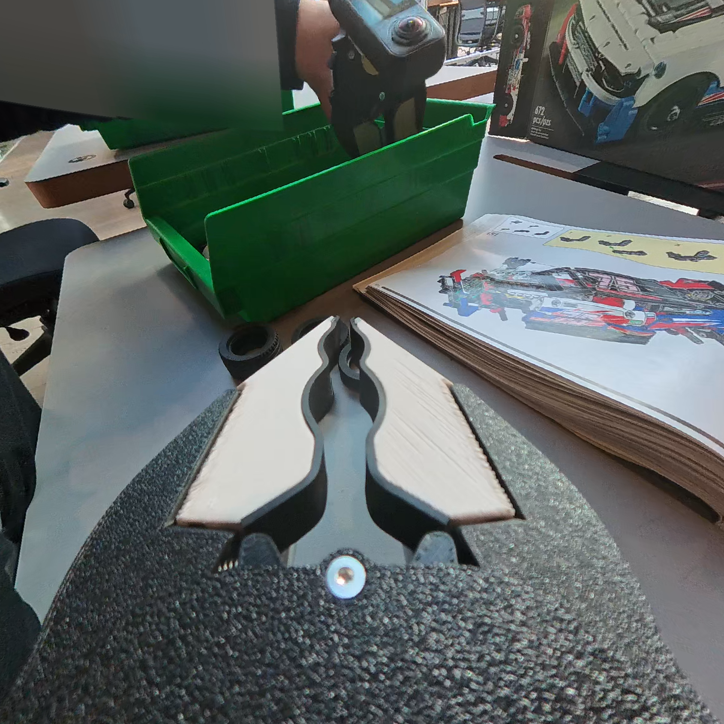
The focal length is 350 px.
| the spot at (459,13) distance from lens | 400cm. |
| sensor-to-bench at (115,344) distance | 29cm. |
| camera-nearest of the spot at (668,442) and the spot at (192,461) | The spot at (192,461). |
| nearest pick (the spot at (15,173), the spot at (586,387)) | The spot at (586,387). |
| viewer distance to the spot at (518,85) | 50cm. |
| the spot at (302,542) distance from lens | 17cm. |
